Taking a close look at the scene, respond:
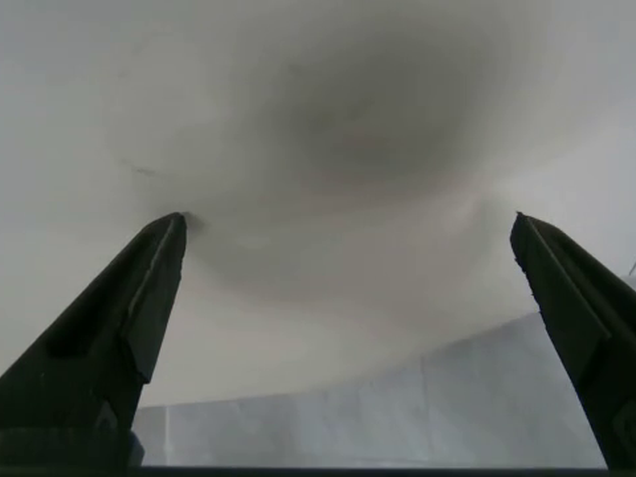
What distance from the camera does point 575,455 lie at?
549mm

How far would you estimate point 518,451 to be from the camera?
582 mm

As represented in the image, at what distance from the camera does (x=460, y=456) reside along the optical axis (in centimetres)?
61.8

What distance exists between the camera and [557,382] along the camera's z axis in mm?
576

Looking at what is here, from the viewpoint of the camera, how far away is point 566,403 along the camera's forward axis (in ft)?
1.866

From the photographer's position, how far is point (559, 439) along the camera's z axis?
561 mm

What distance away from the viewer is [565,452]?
0.555 meters
